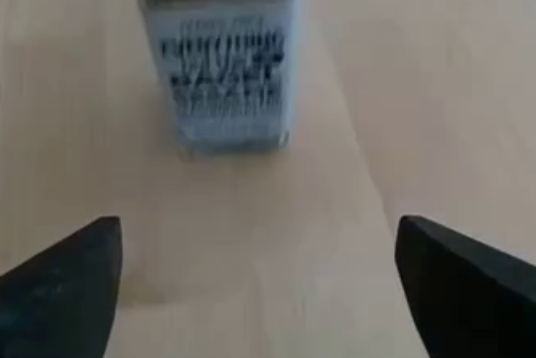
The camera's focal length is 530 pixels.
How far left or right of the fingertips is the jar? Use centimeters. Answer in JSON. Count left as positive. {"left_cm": 1}
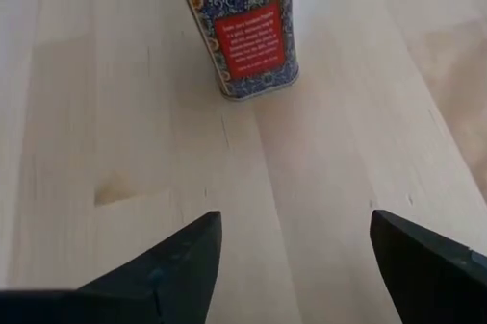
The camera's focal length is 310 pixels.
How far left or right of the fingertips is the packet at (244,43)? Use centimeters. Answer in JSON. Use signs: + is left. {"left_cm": 2}
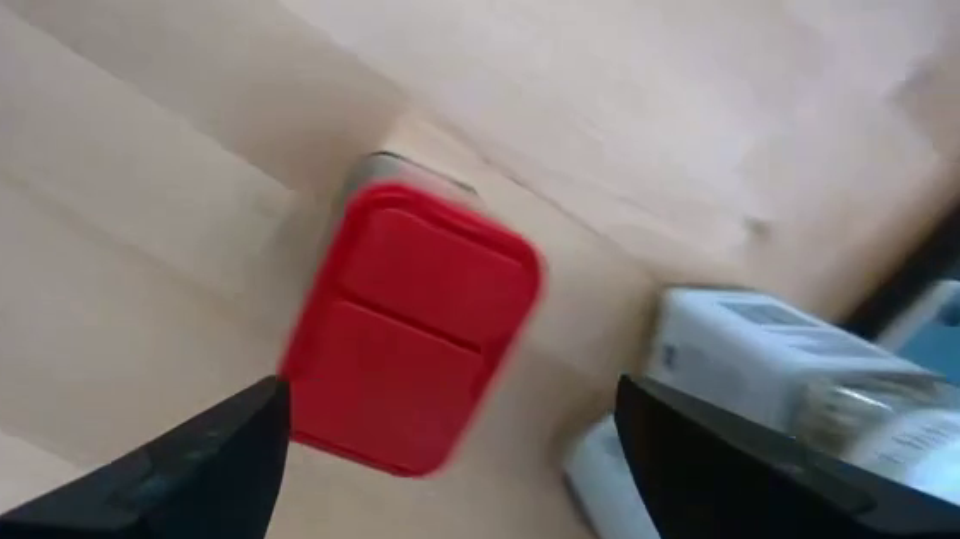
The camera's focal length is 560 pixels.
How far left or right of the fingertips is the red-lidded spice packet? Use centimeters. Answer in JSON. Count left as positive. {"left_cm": 1}
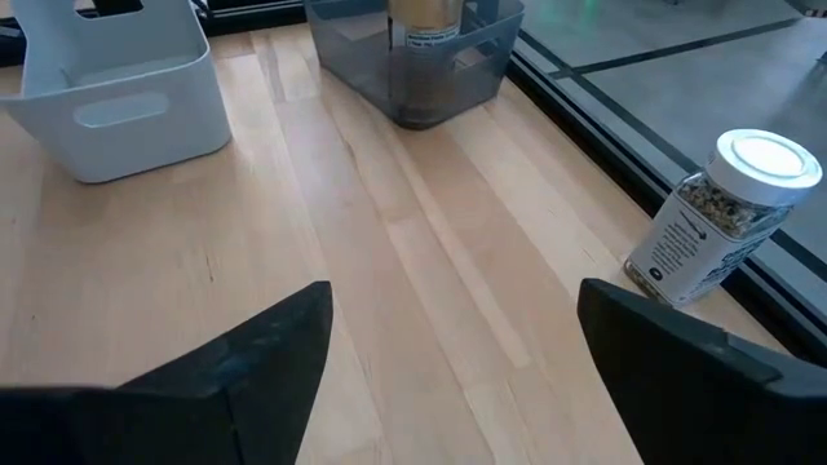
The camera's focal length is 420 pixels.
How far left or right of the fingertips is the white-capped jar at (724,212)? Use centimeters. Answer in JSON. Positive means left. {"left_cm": -15}
